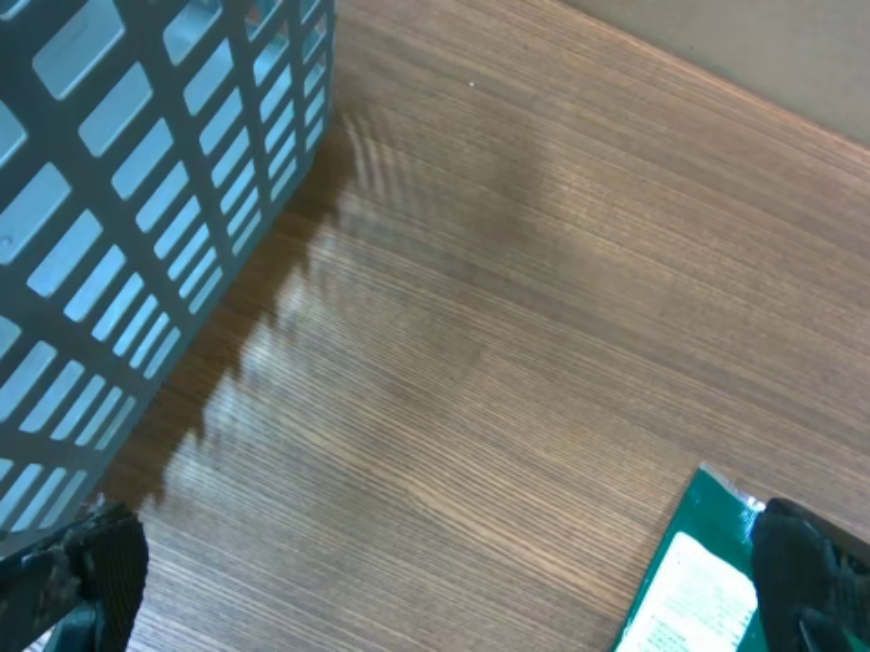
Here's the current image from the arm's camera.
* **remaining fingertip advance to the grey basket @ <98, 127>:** 9.4 centimeters.
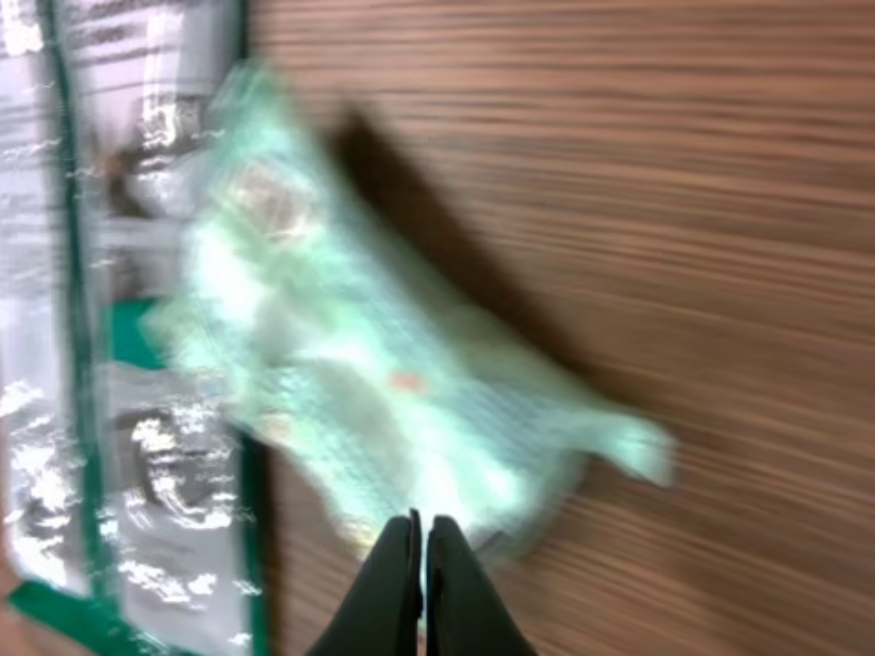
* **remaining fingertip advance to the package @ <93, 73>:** 12.3 centimeters.
